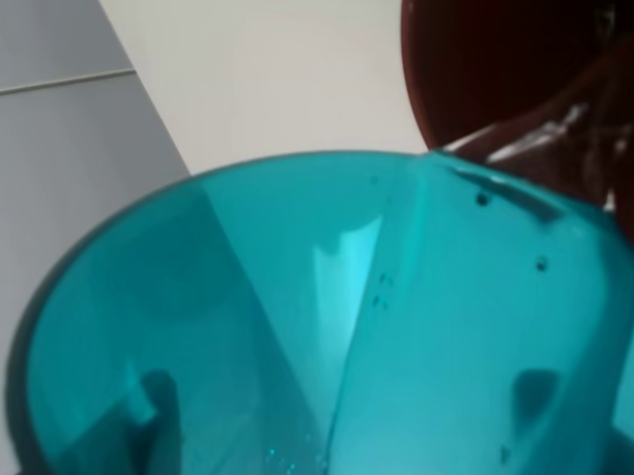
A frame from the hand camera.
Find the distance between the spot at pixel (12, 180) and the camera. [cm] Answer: ~49.1 centimetres
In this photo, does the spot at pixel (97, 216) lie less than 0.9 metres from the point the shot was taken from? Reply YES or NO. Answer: YES
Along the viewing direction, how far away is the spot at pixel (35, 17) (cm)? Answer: ~53.0 centimetres
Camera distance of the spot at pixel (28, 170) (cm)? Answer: ~49.9 centimetres
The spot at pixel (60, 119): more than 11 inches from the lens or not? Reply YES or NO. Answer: YES
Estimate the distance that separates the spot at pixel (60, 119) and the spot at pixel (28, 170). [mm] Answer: ~52 millimetres
